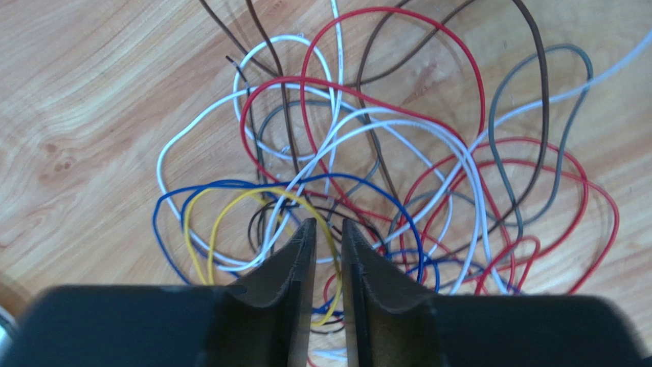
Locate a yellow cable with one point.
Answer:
(229, 200)

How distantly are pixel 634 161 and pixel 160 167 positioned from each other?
233 mm

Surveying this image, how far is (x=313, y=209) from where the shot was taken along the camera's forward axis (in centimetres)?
16.6

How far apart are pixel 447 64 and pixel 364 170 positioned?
61 millimetres

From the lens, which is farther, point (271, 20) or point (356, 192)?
point (356, 192)

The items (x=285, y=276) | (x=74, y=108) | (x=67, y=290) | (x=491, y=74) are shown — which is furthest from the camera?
(x=74, y=108)

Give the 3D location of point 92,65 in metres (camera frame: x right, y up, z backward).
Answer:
(-0.113, 0.057, -0.162)

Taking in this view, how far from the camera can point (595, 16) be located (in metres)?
0.14

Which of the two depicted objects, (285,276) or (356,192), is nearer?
(285,276)

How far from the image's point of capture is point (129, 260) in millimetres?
195

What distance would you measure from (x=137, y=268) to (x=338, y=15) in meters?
0.18

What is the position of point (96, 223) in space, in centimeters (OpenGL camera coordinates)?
(-13.1, -2.3, -18.9)

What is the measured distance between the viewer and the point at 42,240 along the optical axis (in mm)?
196

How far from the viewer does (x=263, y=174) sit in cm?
17.0

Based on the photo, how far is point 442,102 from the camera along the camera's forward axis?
0.15 meters

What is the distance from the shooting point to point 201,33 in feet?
0.50

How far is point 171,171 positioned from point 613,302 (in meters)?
0.25

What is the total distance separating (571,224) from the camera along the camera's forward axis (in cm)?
16.6
